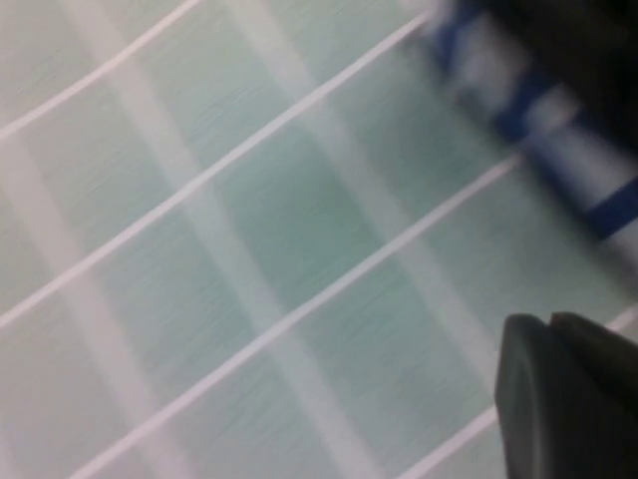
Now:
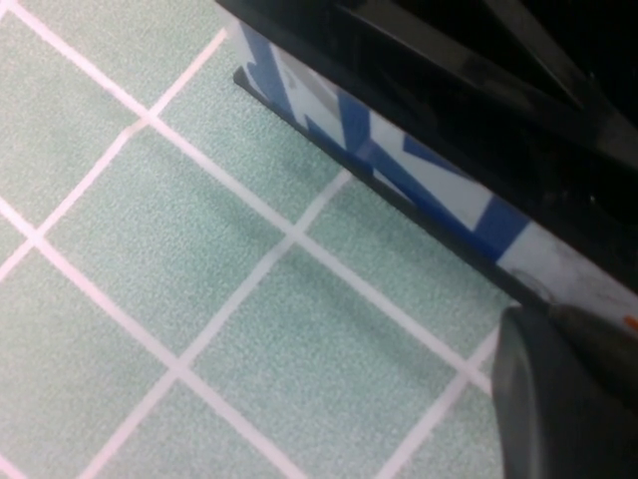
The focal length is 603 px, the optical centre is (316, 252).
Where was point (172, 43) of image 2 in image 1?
out of view
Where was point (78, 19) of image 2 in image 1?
out of view
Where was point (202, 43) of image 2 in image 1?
out of view
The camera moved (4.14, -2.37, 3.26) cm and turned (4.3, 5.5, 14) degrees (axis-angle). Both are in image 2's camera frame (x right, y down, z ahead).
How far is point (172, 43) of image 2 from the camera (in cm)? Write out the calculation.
Match in image 1: out of view, so can't triangulate
Depth by eye ≈ 17.4 cm
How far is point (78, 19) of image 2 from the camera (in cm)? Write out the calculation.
Match in image 1: out of view, so can't triangulate
Depth by eye ≈ 17.9 cm
